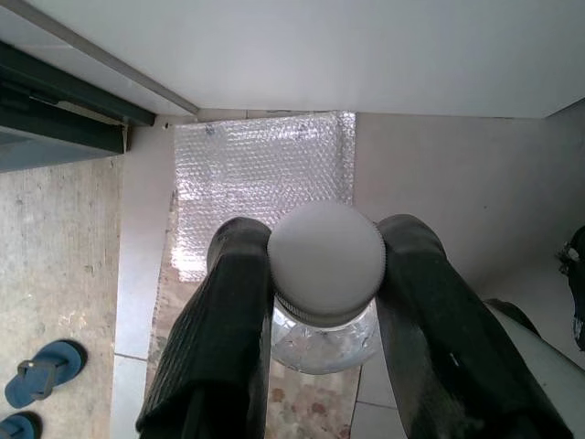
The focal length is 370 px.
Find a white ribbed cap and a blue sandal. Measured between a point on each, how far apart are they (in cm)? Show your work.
White ribbed cap: pixel (325, 249), depth: about 8.2 cm
Blue sandal: pixel (59, 361), depth: about 82.8 cm
Gap across the image: about 62.5 cm
Depth gap = 82.8 - 8.2 = 74.6 cm
Straight-line distance = sqrt(gap across the image^2 + depth gap^2) = sqrt(62.5^2 + 74.6^2) = 97.3 cm
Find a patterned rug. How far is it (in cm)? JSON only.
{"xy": [309, 406], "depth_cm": 66.2}
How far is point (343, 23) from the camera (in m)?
0.318
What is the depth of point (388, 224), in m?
0.092
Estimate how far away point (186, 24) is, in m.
0.341
